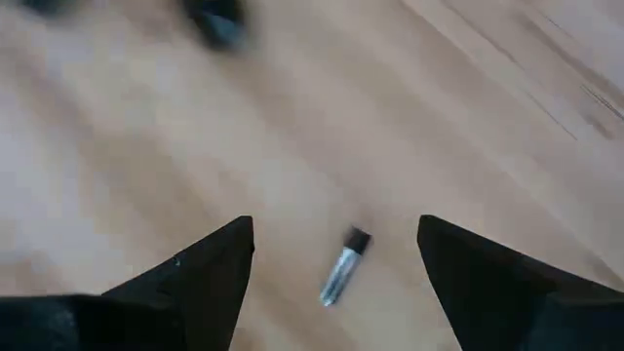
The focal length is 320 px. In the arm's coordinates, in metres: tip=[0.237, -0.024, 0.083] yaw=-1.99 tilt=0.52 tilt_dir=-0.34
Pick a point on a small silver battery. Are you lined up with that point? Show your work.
Small silver battery: at (340, 265)
Where the gripper would land: (332, 227)
Error right in the picture ≈ 0.005 m
Error up in the picture ≈ -0.024 m
Picture right, in the arm's axes = (cos(yaw), sin(yaw)) = (cos(-1.99), sin(-1.99)) = (-0.407, -0.913)
Picture up, in the arm's axes = (-sin(yaw), cos(yaw)) = (0.913, -0.407)
Move = error right × picture right + error up × picture up = 0.005 × (-0.407, -0.913) + (-0.024) × (0.913, -0.407) = (-0.024, 0.005) m
Goal = tip + move = (0.237, -0.024) + (-0.024, 0.005) = (0.213, -0.019) m
Distance to move = √((-0.024)² + 0.005²) = 0.025 m
Lined up (within 0.02 m)? 0.025 ≥ 0.02, so no
